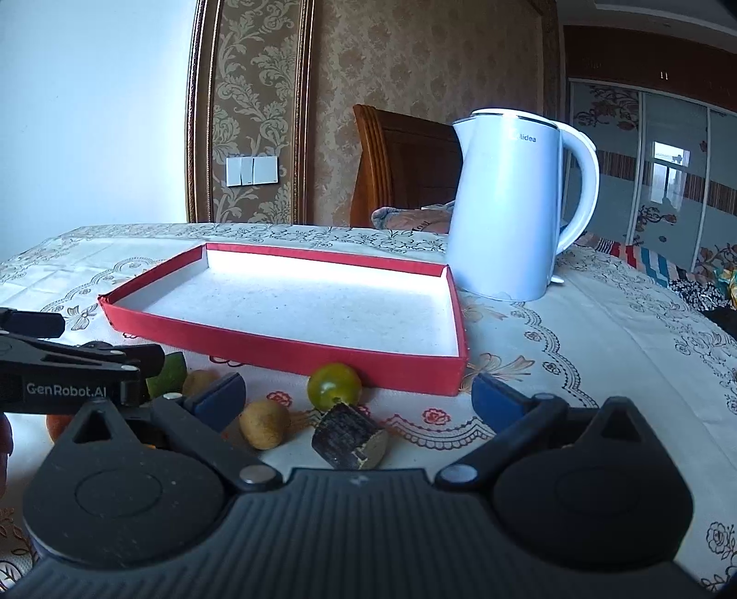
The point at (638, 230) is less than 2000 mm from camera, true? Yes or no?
No.
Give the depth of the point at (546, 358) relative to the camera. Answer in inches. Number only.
10.7
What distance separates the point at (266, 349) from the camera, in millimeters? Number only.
240
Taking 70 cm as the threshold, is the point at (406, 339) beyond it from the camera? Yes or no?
No.
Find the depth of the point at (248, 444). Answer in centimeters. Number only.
17.7
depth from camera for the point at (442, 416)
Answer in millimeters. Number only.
211
